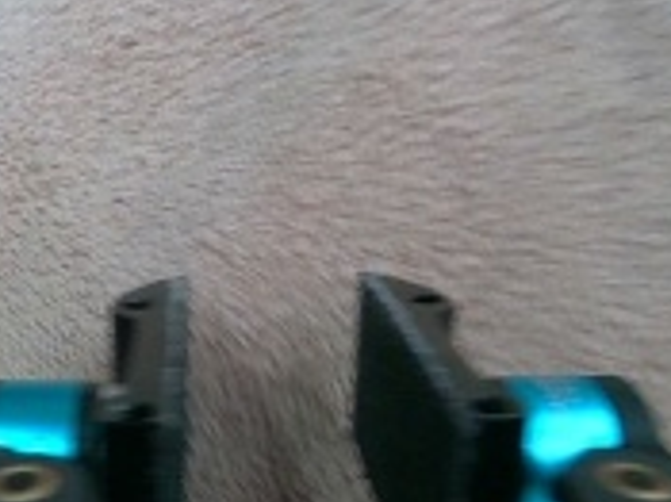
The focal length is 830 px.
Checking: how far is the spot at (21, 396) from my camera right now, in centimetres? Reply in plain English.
The estimated depth of the spot at (21, 396) from the camera is 7.9 cm.

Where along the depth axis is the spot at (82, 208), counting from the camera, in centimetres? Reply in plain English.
As far as I can tell, the spot at (82, 208) is 15.9 cm from the camera.

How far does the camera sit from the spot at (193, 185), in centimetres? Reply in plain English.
In this image, the depth of the spot at (193, 185) is roughly 16.6 cm.

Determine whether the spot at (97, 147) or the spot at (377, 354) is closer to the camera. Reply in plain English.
Of the spot at (97, 147) and the spot at (377, 354), nearest the camera position is the spot at (377, 354).

